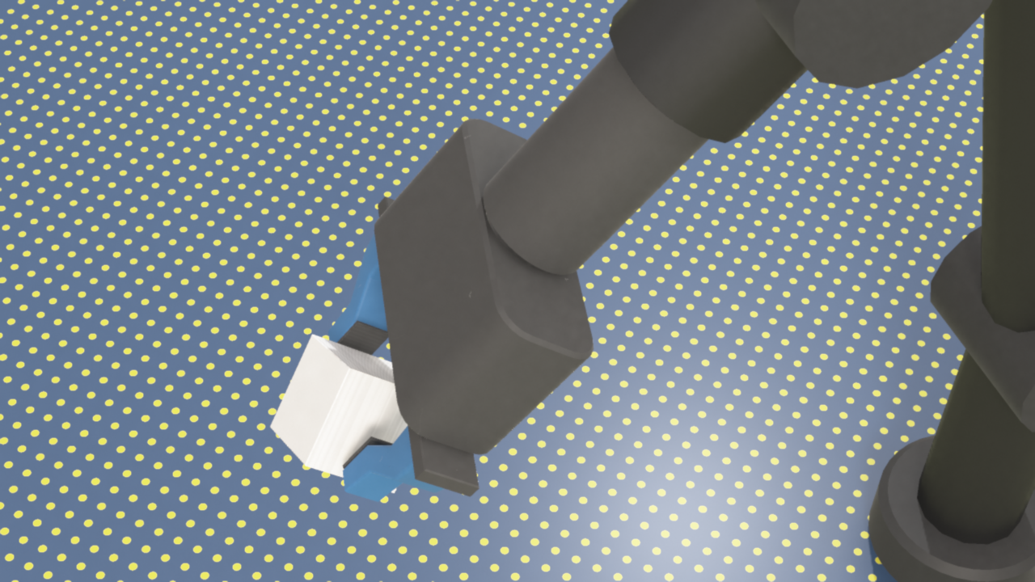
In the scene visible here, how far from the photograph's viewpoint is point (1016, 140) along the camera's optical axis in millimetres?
648

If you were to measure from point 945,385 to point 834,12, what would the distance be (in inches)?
21.59

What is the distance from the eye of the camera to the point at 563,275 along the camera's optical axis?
56.6 cm

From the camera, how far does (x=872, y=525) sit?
897 millimetres

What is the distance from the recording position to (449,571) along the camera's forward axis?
0.885 m

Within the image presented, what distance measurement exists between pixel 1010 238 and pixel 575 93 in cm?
24.5

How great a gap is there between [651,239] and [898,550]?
0.849ft

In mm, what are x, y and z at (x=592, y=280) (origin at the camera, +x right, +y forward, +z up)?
(44, 1019, 6)

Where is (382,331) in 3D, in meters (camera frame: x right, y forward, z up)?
(-0.049, 0.635, -0.015)

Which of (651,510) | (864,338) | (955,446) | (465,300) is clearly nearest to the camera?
(465,300)

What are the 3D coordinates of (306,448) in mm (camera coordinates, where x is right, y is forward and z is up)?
(-73, 605, -54)

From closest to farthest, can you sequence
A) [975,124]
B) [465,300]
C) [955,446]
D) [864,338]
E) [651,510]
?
1. [465,300]
2. [955,446]
3. [651,510]
4. [864,338]
5. [975,124]

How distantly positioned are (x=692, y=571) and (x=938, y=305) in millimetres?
195

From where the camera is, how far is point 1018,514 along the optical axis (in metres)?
0.856

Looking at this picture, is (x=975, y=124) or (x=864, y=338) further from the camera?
(x=975, y=124)

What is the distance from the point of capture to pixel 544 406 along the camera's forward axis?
37.66 inches

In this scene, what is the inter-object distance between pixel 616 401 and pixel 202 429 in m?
0.225

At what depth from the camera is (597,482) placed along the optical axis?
36.38 inches

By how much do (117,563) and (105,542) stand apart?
0.56 inches

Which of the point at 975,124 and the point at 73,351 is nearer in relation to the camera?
the point at 73,351

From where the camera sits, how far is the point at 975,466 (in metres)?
0.823

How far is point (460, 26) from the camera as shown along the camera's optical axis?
1.167m

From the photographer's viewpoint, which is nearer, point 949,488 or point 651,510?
point 949,488
